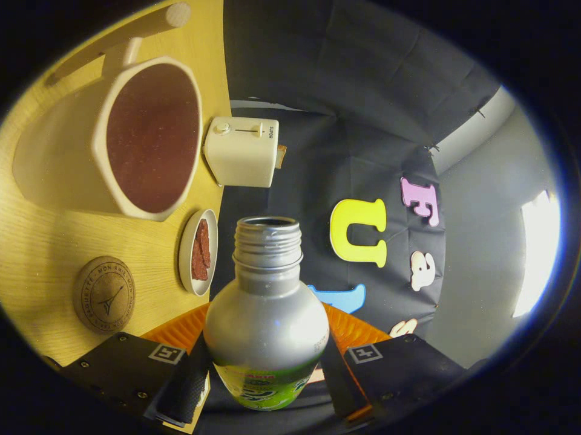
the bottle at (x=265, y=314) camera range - 8cm
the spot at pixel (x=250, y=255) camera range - 8cm
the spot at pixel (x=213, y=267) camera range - 42cm
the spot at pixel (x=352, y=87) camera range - 75cm
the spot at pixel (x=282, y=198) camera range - 75cm
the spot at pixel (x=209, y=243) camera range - 40cm
